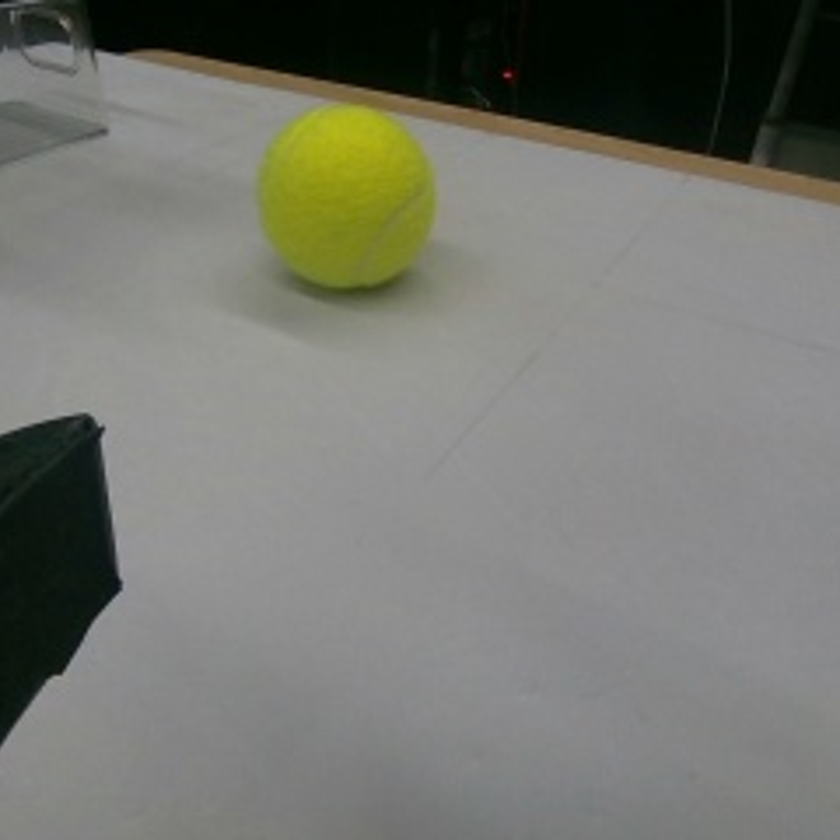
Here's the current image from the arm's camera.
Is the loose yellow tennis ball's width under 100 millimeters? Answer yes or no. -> yes
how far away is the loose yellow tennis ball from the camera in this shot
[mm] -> 254 millimeters
